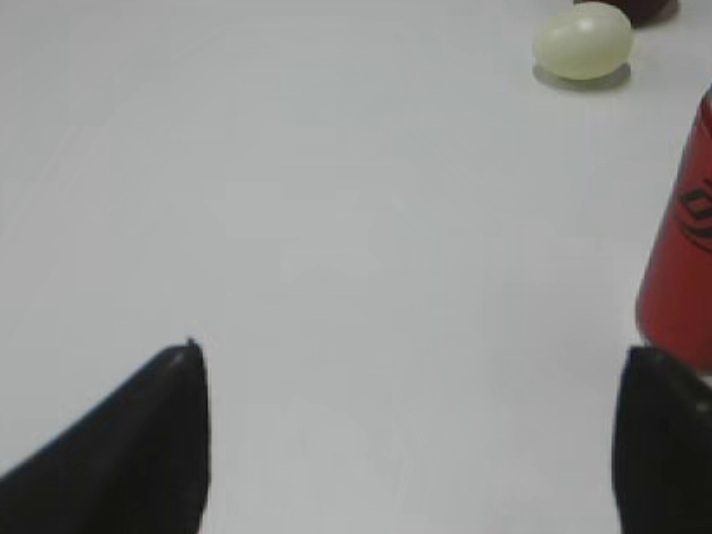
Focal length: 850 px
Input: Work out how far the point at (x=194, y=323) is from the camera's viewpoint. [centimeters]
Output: 42.4
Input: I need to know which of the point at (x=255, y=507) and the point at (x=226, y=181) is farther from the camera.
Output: point at (x=226, y=181)
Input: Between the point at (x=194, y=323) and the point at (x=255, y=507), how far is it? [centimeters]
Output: 9.9
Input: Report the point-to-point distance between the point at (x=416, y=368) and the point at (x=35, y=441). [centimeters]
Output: 17.0
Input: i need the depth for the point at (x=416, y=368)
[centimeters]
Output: 40.2
